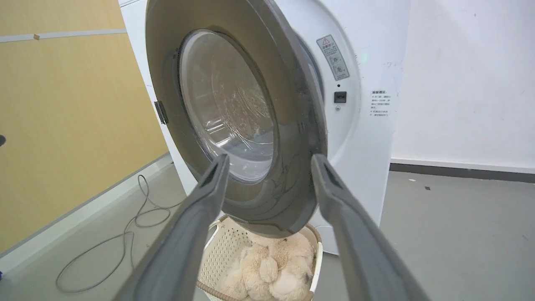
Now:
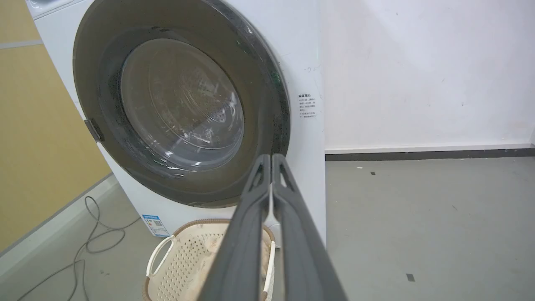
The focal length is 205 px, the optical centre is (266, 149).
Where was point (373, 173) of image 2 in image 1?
[427, 188]
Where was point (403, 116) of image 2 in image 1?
[471, 128]
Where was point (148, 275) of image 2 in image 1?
hidden
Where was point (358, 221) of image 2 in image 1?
[409, 237]
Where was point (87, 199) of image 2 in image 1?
[139, 177]
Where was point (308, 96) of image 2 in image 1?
[383, 93]
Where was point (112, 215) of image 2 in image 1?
[159, 195]
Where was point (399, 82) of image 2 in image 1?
[471, 89]
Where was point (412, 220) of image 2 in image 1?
[473, 244]
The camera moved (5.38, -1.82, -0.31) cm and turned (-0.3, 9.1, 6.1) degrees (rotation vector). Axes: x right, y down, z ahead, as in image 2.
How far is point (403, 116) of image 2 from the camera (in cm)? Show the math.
In image 1: (471, 128)
Lens distortion: too large to triangulate
Estimated depth ≈ 84.1 cm
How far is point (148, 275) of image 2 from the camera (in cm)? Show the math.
In image 1: hidden, so can't triangulate
Estimated depth ≈ 47.8 cm
